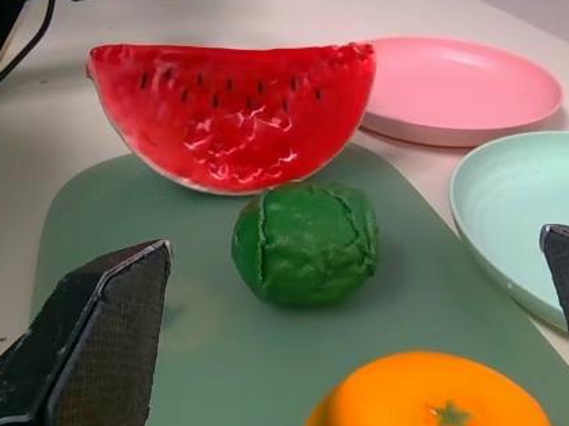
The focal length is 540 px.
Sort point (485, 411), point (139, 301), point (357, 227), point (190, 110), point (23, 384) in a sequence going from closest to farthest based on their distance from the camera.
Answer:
1. point (23, 384)
2. point (139, 301)
3. point (485, 411)
4. point (357, 227)
5. point (190, 110)

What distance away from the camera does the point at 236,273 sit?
0.858 ft

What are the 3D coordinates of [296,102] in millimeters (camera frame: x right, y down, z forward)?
(7, -62, 299)

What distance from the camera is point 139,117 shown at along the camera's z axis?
28.8 cm

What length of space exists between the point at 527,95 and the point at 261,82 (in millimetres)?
258

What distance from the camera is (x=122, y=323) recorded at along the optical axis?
0.253 feet

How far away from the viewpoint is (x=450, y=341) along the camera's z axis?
0.733 ft

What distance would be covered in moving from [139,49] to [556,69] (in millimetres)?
418

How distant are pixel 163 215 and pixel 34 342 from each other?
0.248m

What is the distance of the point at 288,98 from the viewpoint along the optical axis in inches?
11.72

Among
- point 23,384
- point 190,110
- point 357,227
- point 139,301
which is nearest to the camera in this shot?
point 23,384

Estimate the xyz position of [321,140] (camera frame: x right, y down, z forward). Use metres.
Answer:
(0.021, -0.042, 0.311)

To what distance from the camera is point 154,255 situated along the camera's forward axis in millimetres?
92

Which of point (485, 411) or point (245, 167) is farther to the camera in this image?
point (245, 167)

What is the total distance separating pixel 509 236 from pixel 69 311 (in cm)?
26.3

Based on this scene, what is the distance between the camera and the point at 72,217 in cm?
30.2

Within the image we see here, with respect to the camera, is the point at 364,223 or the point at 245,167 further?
the point at 245,167

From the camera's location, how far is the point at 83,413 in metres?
0.064

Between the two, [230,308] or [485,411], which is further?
[230,308]

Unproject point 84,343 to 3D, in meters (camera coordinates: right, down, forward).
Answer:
(-0.024, 0.016, 0.065)

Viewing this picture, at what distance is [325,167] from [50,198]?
0.169 metres

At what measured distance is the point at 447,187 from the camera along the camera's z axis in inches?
12.90

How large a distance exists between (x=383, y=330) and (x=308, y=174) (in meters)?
0.120
